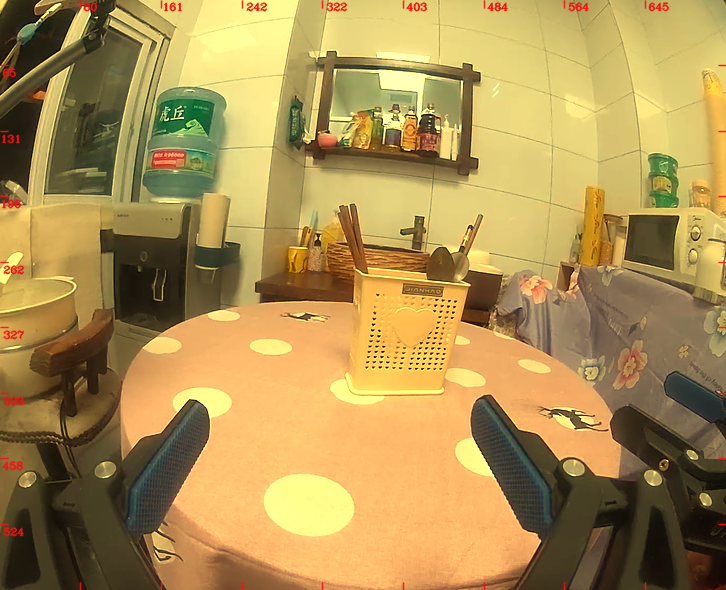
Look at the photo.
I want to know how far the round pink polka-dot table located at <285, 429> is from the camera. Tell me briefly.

31.0cm or so.

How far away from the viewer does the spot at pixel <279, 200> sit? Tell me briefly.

Somewhere near 120.5cm.

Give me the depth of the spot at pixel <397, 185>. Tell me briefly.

Close to 141.9cm.

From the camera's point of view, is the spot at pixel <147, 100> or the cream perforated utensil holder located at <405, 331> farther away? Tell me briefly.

The spot at pixel <147, 100> sits farther back.

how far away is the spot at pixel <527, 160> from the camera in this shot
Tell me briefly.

That's 132.9cm.

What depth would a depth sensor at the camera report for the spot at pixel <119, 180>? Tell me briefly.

Maybe 89.0cm.

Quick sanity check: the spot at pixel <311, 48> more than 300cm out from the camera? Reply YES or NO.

NO

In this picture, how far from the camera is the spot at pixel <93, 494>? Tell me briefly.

Estimated at 4.5cm.

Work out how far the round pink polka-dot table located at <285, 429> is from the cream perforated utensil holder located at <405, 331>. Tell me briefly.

Looks like 18.2cm.

